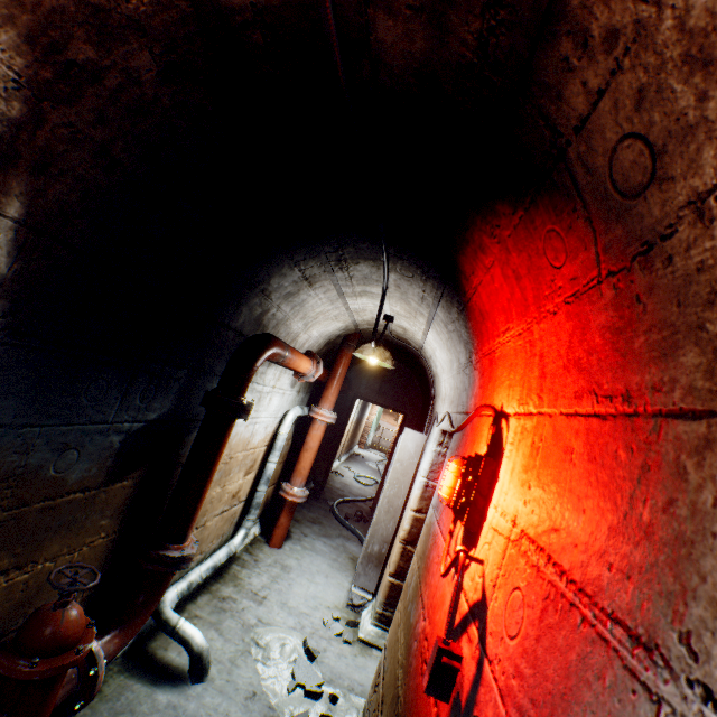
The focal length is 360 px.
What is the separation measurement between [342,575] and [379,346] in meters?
2.96

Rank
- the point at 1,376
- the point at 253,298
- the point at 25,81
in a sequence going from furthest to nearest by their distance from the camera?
the point at 253,298, the point at 1,376, the point at 25,81

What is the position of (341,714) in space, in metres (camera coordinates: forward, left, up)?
(2.48, 0.12, -2.46)

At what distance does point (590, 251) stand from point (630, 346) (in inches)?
10.8

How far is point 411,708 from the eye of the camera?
1405 mm

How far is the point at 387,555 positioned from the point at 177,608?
2253 mm

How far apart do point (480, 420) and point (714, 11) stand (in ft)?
5.31

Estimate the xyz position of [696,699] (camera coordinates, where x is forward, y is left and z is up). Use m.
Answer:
(0.42, -0.40, -0.40)

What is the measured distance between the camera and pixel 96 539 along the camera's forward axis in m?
1.91

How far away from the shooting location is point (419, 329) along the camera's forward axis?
3693mm

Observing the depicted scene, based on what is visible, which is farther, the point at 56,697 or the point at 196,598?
the point at 196,598

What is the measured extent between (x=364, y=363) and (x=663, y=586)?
6.85m

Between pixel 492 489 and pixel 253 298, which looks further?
pixel 253 298

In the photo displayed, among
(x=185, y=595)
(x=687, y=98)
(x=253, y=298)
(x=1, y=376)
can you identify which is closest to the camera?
(x=687, y=98)

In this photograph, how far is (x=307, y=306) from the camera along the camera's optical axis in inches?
128

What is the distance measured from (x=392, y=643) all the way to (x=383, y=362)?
2.20m

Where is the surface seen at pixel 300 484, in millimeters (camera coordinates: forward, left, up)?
(4586, 738, -1612)

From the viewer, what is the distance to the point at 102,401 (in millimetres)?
1635

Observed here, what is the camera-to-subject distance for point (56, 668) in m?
1.55

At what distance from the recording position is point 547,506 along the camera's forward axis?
0.90m

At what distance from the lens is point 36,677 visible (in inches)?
59.4

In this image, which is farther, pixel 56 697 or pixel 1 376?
pixel 56 697

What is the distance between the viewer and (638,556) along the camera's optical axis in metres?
0.57
